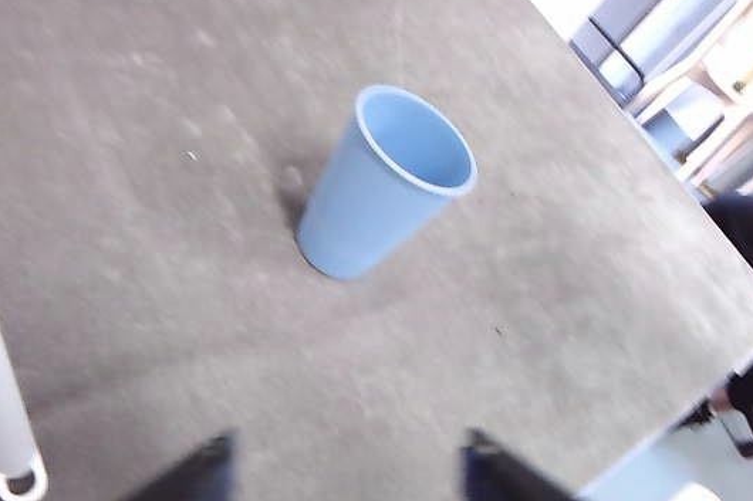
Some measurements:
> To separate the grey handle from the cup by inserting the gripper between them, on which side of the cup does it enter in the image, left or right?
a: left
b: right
a: left
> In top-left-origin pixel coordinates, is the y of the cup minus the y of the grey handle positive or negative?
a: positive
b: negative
b: negative
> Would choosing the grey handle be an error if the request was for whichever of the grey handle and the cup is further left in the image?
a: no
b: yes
a: no
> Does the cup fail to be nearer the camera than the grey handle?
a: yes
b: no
a: yes
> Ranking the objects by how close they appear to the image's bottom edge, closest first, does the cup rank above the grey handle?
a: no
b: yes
a: no
